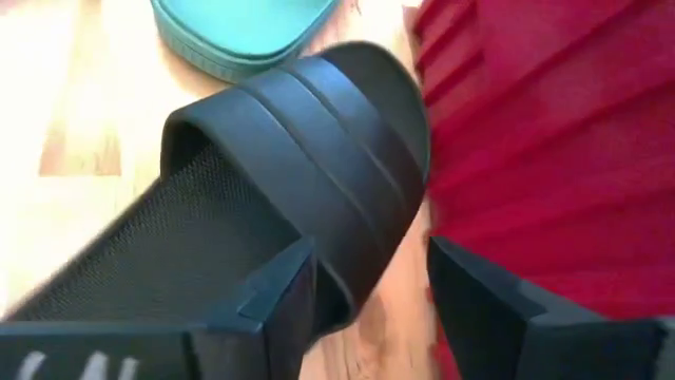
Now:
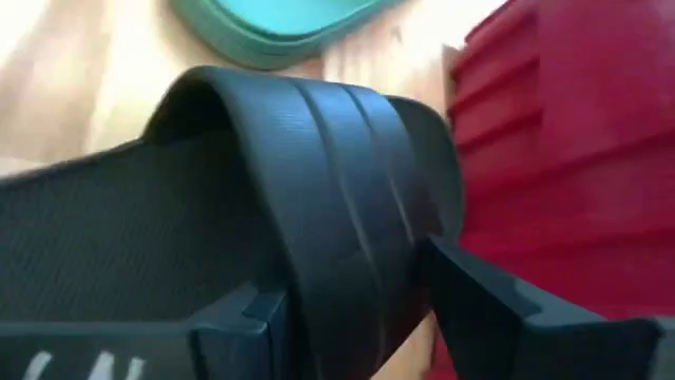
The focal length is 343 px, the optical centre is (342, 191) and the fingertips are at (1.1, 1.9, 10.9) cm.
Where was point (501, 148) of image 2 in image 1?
[466, 83]
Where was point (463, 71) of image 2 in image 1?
[423, 24]
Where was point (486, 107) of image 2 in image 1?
[449, 50]
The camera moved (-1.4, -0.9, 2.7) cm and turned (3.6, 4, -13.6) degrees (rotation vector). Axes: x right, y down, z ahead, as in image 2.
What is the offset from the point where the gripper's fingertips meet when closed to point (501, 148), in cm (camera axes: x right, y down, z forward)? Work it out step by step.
In image 1: (466, 83)
Lens distortion: small
Without the rotation = (466, 83) rotated by (-3.6, -4, 13.6) degrees = (457, 136)
Disparity in x = 457 - 501 = -44 px
Pixels from centre = 457 - 342 = 115 px
Depth = (focal length * move right - pixels from centre * move ahead) / disparity = (343 * (-1.4) - 115 * 2.7) / (-44) = (-480.2 - 310.5) / (-44) = -790.7 / (-44) = 18.0 cm
Right of the camera = (x - centre x) * depth / focal length = (501 - 342) * 18.0 / 343 = 8.3 cm
Down from the camera = (y - centre y) * depth / focal length = (148 - 191) * 18.0 / 343 = -2.3 cm
From the fingertips = (right, down, depth) - fingertips = (8.3, -2.3, 18.0) - (1.1, 1.9, 10.9) = (7.2, -4.2, 7.1) cm
Would closing now pinch that exact spot? no
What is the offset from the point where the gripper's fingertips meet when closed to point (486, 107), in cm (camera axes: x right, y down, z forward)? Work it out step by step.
In image 1: (449, 50)
Lens distortion: small
Without the rotation = (449, 50) rotated by (-3.6, -4, 13.6) degrees = (448, 102)
Disparity in x = 448 - 486 = -38 px
Pixels from centre = 448 - 342 = 106 px
Depth = (focal length * move right - pixels from centre * move ahead) / disparity = (343 * (-1.4) - 106 * 2.7) / (-38) = (-480.2 - 286.2) / (-38) = -766.4 / (-38) = 20.2 cm
Right of the camera = (x - centre x) * depth / focal length = (486 - 342) * 20.2 / 343 = 8.5 cm
Down from the camera = (y - centre y) * depth / focal length = (107 - 191) * 20.2 / 343 = -4.9 cm
From the fingertips = (right, down, depth) - fingertips = (8.5, -4.9, 20.2) - (1.1, 1.9, 10.9) = (7.4, -6.8, 9.3) cm
Would closing now pinch that exact spot? no
